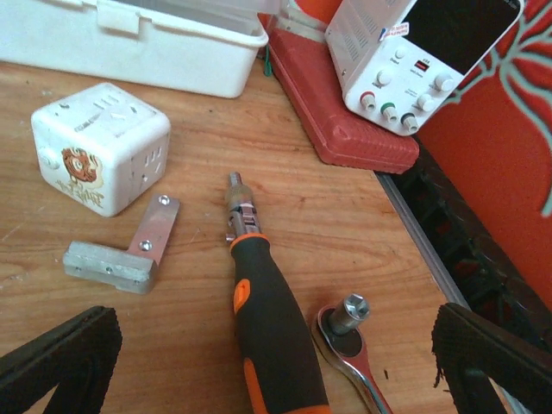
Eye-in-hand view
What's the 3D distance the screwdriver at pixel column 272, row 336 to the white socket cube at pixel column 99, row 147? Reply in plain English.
Around 5.3 inches, point to point.
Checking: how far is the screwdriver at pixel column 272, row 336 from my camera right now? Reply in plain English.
Maybe 6.5 inches.
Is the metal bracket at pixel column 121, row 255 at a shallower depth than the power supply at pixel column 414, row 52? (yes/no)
Yes
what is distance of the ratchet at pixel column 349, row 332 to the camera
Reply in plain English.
About 8.1 inches.
